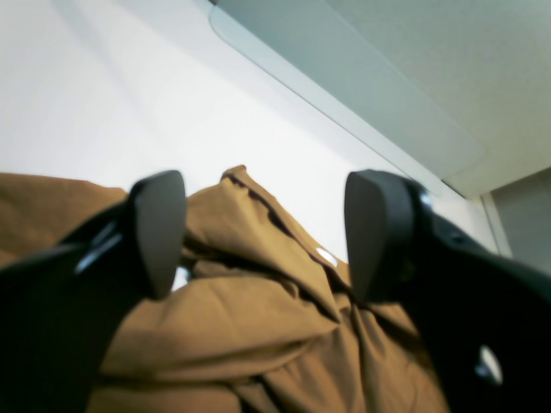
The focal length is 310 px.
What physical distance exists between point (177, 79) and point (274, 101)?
0.472ft

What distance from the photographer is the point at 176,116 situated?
0.34m

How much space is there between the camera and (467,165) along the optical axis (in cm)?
60.0

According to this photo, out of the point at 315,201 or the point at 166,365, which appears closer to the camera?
the point at 166,365

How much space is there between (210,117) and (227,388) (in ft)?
0.92

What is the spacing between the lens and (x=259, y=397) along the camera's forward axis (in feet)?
0.74

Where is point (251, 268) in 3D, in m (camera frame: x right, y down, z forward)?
(-0.022, 0.055, 0.279)

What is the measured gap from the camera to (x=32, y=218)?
0.627 feet

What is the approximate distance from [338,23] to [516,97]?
0.30 metres

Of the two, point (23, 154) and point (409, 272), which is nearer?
point (409, 272)

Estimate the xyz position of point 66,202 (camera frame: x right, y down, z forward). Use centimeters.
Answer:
(-13.9, -0.3, 20.3)

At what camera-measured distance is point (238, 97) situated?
1.344 feet

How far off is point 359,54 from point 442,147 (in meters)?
0.24

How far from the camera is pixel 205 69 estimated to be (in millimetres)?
398

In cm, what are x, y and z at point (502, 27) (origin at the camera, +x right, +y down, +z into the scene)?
(30.0, -23.7, 41.6)

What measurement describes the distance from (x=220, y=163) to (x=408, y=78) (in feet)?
1.11

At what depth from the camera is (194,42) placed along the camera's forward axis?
1.346 ft

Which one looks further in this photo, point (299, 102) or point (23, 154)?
point (299, 102)

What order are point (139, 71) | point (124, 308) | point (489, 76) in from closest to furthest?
point (124, 308) < point (139, 71) < point (489, 76)

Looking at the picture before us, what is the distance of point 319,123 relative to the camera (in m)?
0.49

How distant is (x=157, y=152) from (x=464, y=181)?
23.33 inches

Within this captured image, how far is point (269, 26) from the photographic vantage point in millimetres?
465

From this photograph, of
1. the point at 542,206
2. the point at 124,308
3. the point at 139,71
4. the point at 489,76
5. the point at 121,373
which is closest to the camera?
the point at 124,308
